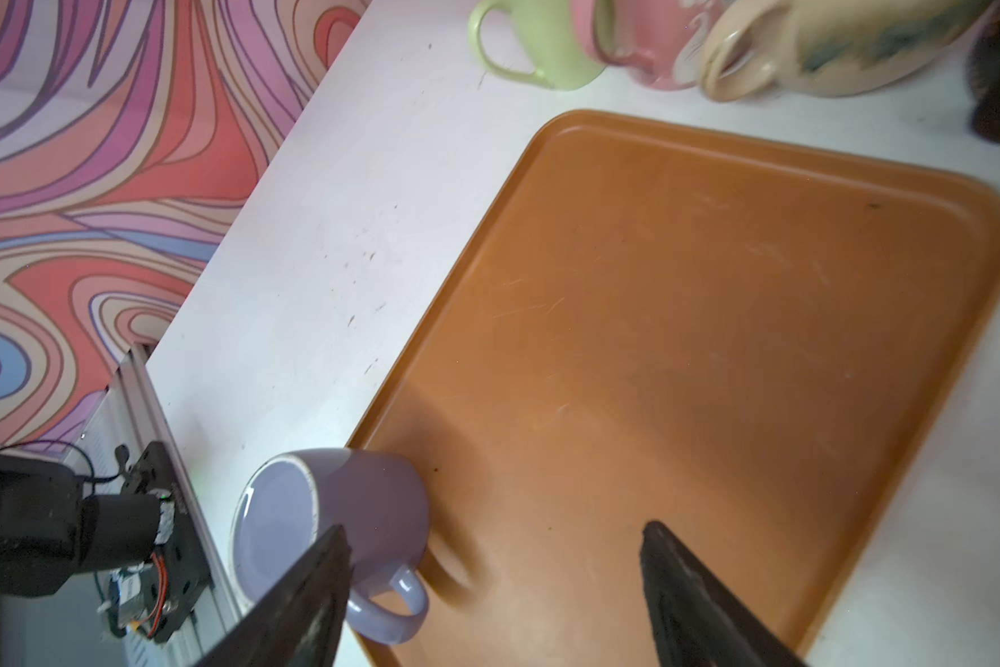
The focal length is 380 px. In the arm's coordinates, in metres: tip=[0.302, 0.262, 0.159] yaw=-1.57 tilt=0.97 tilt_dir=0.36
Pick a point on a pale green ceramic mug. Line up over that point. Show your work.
Pale green ceramic mug: pixel (527, 13)
Where the gripper would land: (599, 521)
Offset right in the image ≈ 0.005 m (measured parallel to the ground, though from here the point appears left of the landing spot)
Offset up in the image ≈ 0.299 m
Image right, in the arm's axes = (cos(yaw), sin(yaw)) = (cos(-1.57), sin(-1.57)) = (0.001, -1.000)
Image up, in the arm's axes = (-sin(yaw), cos(yaw)) = (1.000, 0.001)
Move = offset right × image right + offset up × image up = 0.005 × (0.001, -1.000) + 0.299 × (1.000, 0.001) = (0.299, -0.005) m
Goal = tip + move = (0.302, 0.262) + (0.299, -0.005) = (0.601, 0.257) m
Length of the move = √(0.299² + (-0.005)²) = 0.299 m
Lined up already (within 0.02 m)? 0.299 ≥ 0.02, so no
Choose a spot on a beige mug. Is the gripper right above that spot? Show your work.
Beige mug: pixel (832, 41)
Where the gripper would land: (599, 521)
Offset right in the image ≈ 0.148 m
Offset up in the image ≈ 0.199 m
Image right, in the arm's axes = (cos(yaw), sin(yaw)) = (cos(-1.57), sin(-1.57)) = (0.001, -1.000)
Image up, in the arm's axes = (-sin(yaw), cos(yaw)) = (1.000, 0.001)
Move = offset right × image right + offset up × image up = 0.148 × (0.001, -1.000) + 0.199 × (1.000, 0.001) = (0.199, -0.148) m
Goal = tip + move = (0.302, 0.262) + (0.199, -0.148) = (0.501, 0.114) m
Length of the move = √(0.199² + (-0.148)²) = 0.248 m
Lined up (within 0.02 m)? 0.248 ≥ 0.02, so no
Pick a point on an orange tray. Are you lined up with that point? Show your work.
Orange tray: pixel (696, 333)
Where the gripper would land: (599, 521)
Offset right in the image ≈ 0.067 m
Offset up in the image ≈ 0.091 m
Image right, in the arm's axes = (cos(yaw), sin(yaw)) = (cos(-1.57), sin(-1.57)) = (0.001, -1.000)
Image up, in the arm's axes = (-sin(yaw), cos(yaw)) = (1.000, 0.001)
Move = offset right × image right + offset up × image up = 0.067 × (0.001, -1.000) + 0.091 × (1.000, 0.001) = (0.091, -0.067) m
Goal = tip + move = (0.302, 0.262) + (0.091, -0.067) = (0.393, 0.195) m
Length of the move = √(0.091² + (-0.067)²) = 0.113 m
Lined up (within 0.02 m)? 0.113 ≥ 0.02, so no
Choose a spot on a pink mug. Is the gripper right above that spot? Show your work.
Pink mug: pixel (666, 20)
Where the gripper would land: (599, 521)
Offset right in the image ≈ 0.085 m
Offset up in the image ≈ 0.259 m
Image right, in the arm's axes = (cos(yaw), sin(yaw)) = (cos(-1.57), sin(-1.57)) = (0.001, -1.000)
Image up, in the arm's axes = (-sin(yaw), cos(yaw)) = (1.000, 0.001)
Move = offset right × image right + offset up × image up = 0.085 × (0.001, -1.000) + 0.259 × (1.000, 0.001) = (0.259, -0.085) m
Goal = tip + move = (0.302, 0.262) + (0.259, -0.085) = (0.561, 0.177) m
Length of the move = √(0.259² + (-0.085)²) = 0.273 m
Lined up (within 0.02 m)? 0.273 ≥ 0.02, so no
